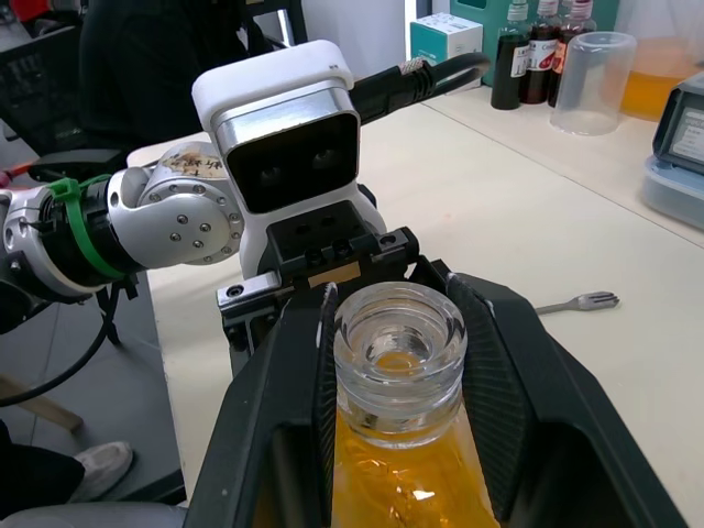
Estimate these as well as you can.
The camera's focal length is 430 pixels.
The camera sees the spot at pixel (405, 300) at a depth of 9.4 centimetres.
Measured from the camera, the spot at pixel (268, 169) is 13.0 centimetres away.
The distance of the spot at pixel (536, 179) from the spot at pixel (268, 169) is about 37.2 centimetres.
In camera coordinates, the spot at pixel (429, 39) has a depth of 60.7 centimetres.
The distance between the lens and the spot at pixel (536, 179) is 43.1 centimetres.
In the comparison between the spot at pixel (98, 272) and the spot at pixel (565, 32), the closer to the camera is the spot at pixel (98, 272).
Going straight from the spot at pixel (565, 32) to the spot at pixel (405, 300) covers 55.5 centimetres.
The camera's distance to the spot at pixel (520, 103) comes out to 56.8 centimetres.
